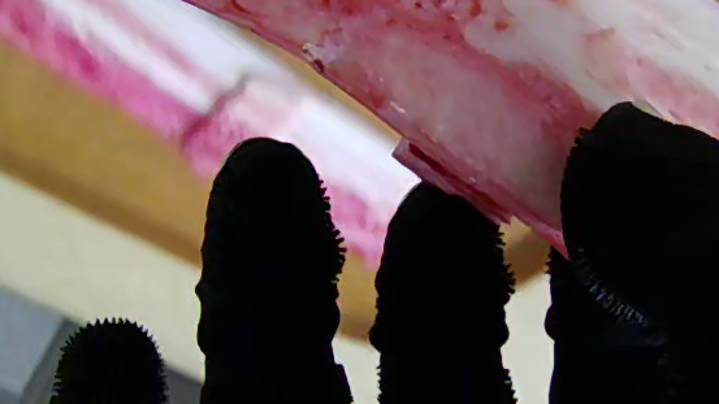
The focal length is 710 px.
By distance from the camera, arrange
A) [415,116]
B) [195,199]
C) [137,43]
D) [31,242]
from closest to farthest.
[415,116] → [137,43] → [195,199] → [31,242]

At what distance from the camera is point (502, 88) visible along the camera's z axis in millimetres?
99

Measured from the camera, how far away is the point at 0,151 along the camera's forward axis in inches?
11.90

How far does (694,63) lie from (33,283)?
0.41 metres

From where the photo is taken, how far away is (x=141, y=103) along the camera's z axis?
0.775 ft

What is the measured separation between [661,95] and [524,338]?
0.700 ft

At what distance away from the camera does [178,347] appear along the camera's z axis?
17.59 inches

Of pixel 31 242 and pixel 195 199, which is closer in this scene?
pixel 195 199

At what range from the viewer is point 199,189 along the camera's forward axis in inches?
11.13

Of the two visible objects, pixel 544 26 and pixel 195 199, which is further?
pixel 195 199

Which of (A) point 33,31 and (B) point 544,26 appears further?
(A) point 33,31

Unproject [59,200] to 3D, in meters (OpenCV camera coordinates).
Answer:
(-0.117, 0.001, 0.307)

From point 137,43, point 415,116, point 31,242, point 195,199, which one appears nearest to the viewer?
point 415,116

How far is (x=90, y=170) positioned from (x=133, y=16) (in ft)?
0.36

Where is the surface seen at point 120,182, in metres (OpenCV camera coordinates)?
(-0.091, -0.007, 0.298)

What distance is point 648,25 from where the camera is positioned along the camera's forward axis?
0.11m

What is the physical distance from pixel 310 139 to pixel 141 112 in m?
0.06

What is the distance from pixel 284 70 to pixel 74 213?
0.573ft

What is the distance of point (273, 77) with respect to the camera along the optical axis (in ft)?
0.69

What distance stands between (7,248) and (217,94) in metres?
0.23

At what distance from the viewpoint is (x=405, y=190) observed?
23.1cm

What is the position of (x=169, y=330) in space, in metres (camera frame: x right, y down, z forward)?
(-0.106, 0.075, 0.427)

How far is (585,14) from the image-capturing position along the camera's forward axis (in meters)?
0.10
